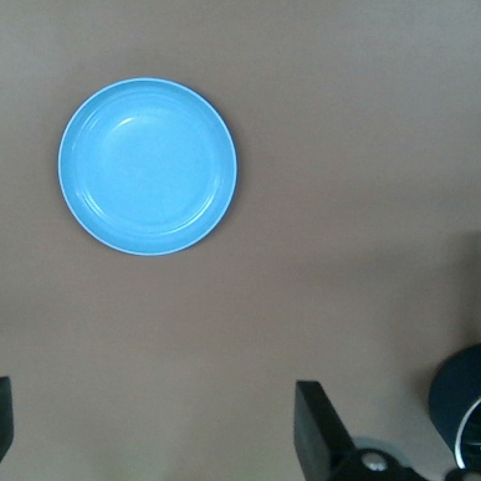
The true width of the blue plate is 201 mm.
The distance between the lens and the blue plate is 549 mm.
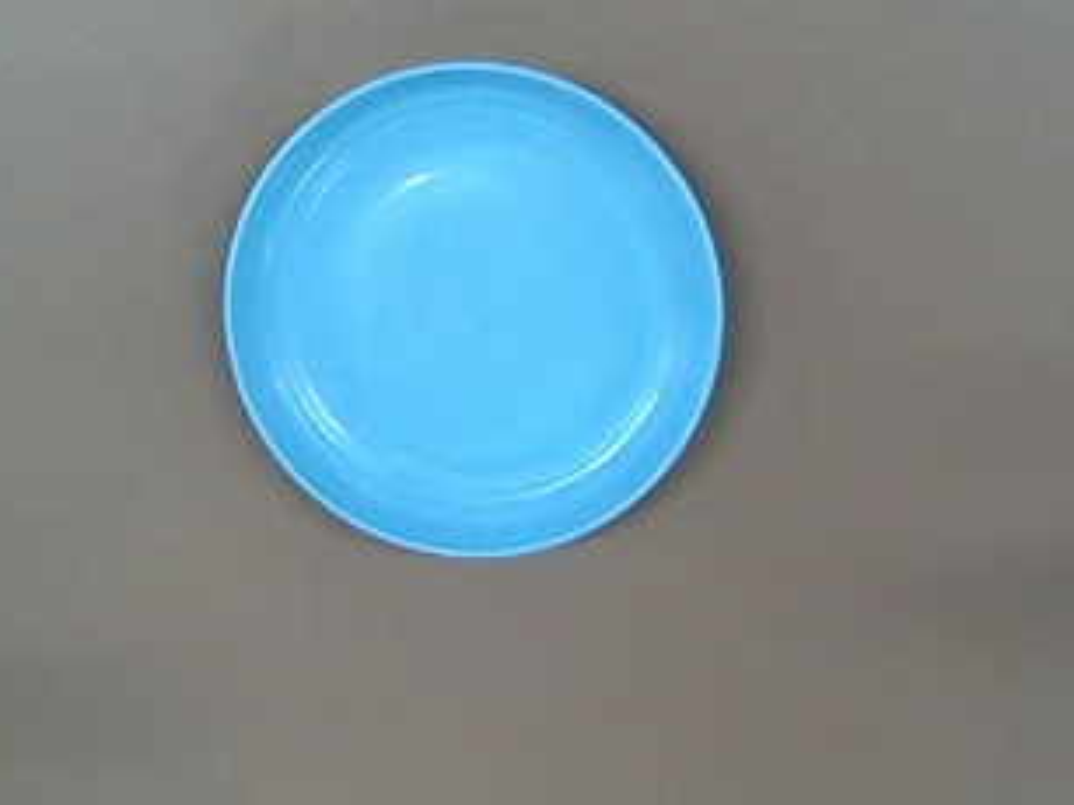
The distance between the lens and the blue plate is 554 mm.
